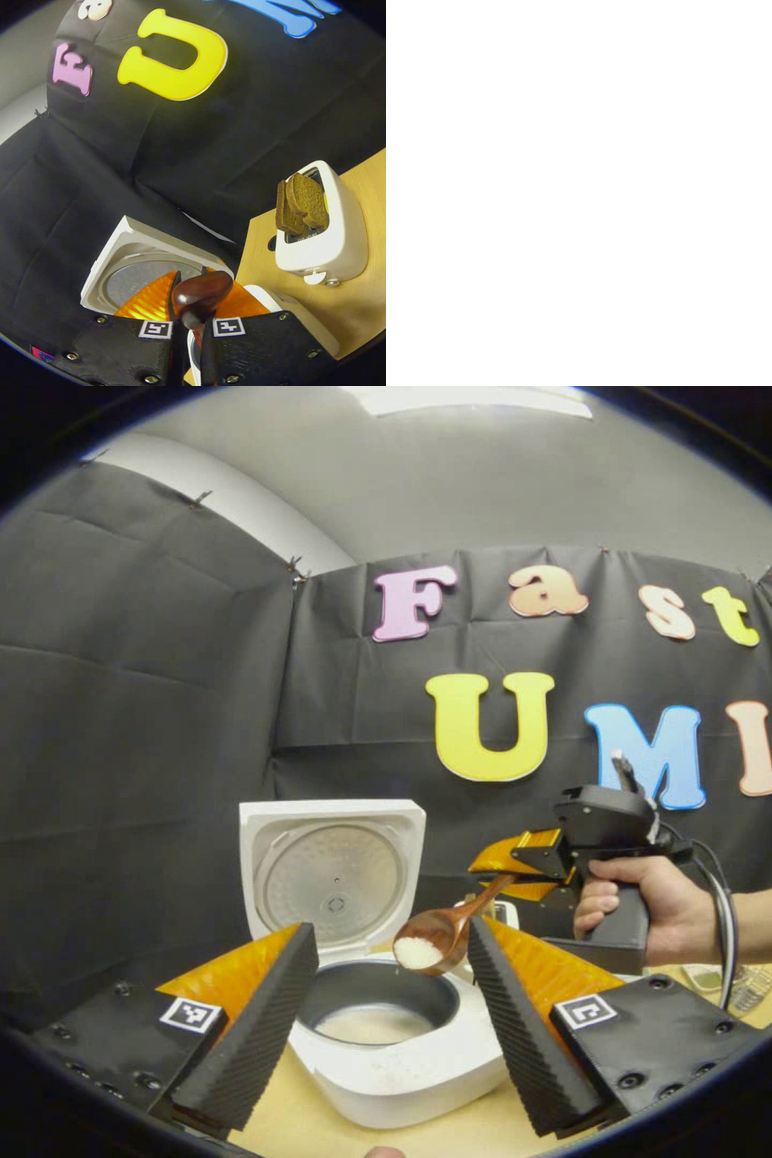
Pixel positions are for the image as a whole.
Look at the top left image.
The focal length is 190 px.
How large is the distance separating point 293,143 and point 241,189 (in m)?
0.254

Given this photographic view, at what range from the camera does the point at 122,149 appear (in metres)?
0.661

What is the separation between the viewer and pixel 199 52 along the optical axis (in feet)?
1.076

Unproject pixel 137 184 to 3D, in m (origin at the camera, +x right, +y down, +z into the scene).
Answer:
(-0.232, -0.040, 0.737)

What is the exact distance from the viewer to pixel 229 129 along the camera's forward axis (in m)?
0.473

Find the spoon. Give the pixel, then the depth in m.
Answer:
[200, 294], 0.082 m

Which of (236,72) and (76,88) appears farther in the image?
(76,88)

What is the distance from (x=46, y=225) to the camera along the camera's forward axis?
2.101 ft

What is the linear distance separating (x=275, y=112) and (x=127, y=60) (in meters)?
0.461

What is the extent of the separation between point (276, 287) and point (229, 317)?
437 mm

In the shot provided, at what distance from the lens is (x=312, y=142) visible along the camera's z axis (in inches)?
15.61

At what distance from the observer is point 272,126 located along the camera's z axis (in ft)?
1.368

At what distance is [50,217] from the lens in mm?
663

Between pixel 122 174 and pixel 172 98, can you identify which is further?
pixel 122 174

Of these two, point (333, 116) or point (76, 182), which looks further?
point (76, 182)

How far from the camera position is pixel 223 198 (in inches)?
26.55

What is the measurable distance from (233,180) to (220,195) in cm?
9.6

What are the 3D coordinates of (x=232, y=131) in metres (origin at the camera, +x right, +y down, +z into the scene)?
(0.110, -0.192, 0.476)
